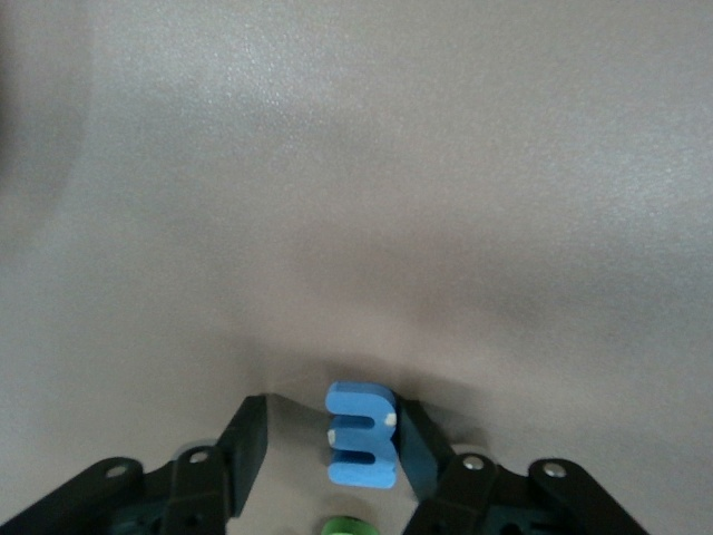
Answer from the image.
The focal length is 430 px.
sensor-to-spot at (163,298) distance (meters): 0.154
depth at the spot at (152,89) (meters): 0.138
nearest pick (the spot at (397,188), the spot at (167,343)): spot at (397,188)
